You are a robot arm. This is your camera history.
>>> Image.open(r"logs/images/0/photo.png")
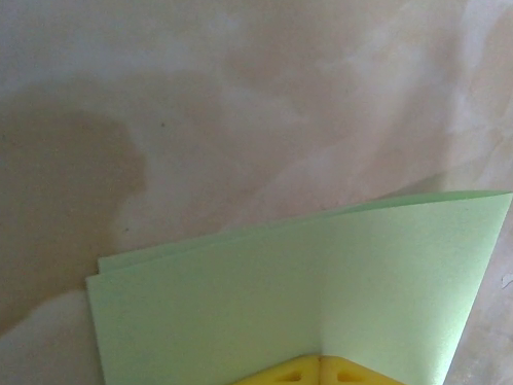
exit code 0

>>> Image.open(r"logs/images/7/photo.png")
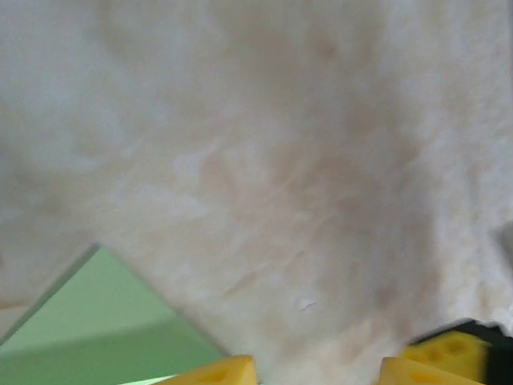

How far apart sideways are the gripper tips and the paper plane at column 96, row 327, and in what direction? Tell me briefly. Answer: 83 mm to the left or so.
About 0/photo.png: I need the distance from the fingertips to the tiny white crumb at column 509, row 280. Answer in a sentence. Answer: Distance is 101 mm.
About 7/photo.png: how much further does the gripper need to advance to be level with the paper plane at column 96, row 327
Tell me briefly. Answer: Around 49 mm to go.
